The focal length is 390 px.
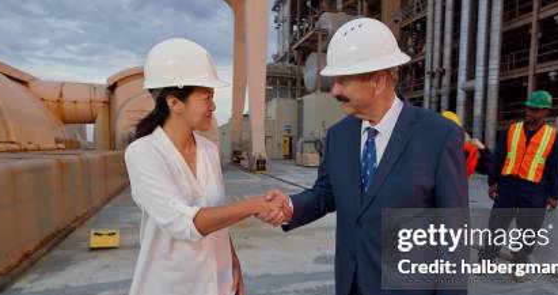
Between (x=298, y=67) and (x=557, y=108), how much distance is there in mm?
18490

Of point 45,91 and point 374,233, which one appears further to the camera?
point 45,91

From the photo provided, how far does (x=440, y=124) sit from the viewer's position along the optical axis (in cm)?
146

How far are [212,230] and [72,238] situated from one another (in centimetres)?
471

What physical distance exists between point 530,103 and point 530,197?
3.04 ft

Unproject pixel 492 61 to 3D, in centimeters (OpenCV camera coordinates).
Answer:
(863, -343, 1545)

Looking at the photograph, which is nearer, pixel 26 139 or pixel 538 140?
pixel 538 140

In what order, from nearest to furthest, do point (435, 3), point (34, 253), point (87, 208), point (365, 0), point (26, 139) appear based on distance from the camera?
point (34, 253) → point (87, 208) → point (26, 139) → point (435, 3) → point (365, 0)

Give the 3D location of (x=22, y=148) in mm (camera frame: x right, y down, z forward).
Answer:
(-5028, 54, 8119)

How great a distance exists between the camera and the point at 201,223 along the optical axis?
1.40 meters

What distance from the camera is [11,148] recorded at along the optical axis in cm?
751

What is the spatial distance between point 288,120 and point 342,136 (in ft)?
88.5

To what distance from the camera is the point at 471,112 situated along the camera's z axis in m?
17.6

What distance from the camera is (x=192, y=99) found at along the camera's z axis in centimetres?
165

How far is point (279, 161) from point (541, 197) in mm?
22510

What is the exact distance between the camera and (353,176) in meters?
1.56

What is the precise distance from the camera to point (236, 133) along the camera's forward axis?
65.9 ft

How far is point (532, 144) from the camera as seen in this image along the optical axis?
3651mm

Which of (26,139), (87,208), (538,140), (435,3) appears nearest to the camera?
(538,140)

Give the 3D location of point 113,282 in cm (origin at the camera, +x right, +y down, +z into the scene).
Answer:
(-154, 127, 369)

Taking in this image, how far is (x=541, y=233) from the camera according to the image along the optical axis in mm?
4278

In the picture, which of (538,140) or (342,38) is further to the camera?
(538,140)

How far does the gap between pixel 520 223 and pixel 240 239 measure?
3382 millimetres
